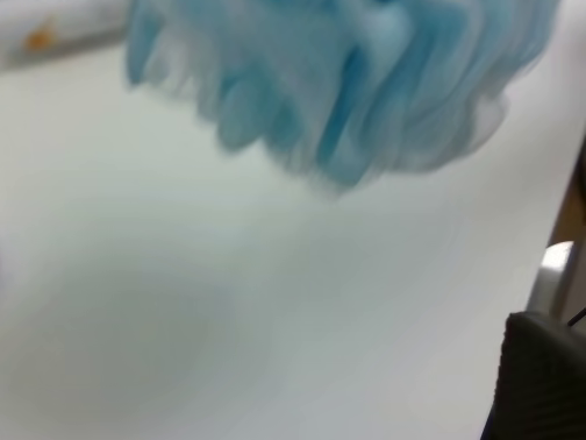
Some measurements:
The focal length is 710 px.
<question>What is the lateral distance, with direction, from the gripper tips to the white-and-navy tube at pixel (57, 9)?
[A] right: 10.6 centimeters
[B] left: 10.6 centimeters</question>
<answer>B</answer>
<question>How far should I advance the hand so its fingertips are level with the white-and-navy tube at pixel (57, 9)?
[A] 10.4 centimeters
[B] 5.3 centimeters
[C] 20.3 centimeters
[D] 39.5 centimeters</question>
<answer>D</answer>
